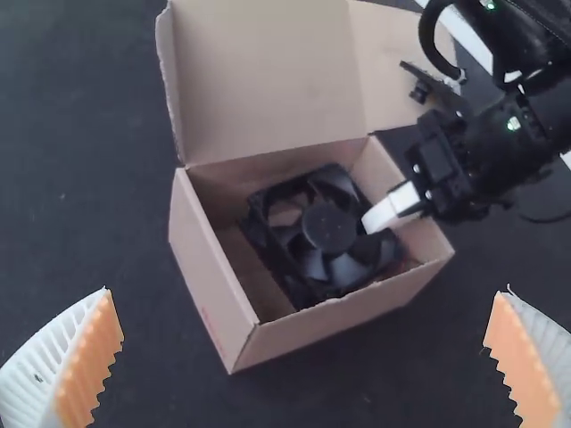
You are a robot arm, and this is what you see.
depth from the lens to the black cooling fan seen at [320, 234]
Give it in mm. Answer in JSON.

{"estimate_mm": 351}

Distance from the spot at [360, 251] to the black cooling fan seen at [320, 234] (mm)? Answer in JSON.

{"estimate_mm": 33}

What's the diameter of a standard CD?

A standard CD is 120 mm across.

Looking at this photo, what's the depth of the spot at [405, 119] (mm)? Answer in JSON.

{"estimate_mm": 387}

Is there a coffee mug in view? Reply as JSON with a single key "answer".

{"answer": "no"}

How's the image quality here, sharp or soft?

It's a bit soft and low-res, but the main objects are still easy to make out.

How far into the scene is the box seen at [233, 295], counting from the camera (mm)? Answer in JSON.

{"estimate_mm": 287}

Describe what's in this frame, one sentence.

A black cooling fan sits in an open cardboard box on a dark surface, with a black robot arm reaching in from the right and gripper fingers at the lower edges.

